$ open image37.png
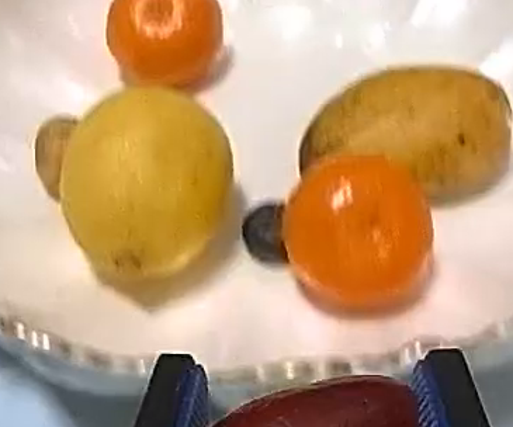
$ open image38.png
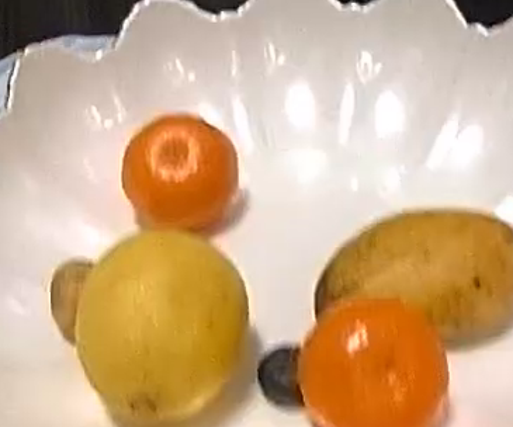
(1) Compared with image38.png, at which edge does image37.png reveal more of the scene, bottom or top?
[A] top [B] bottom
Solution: B
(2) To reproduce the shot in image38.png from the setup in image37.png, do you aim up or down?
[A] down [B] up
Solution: B
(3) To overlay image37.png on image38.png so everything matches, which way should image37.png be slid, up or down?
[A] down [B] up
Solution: A
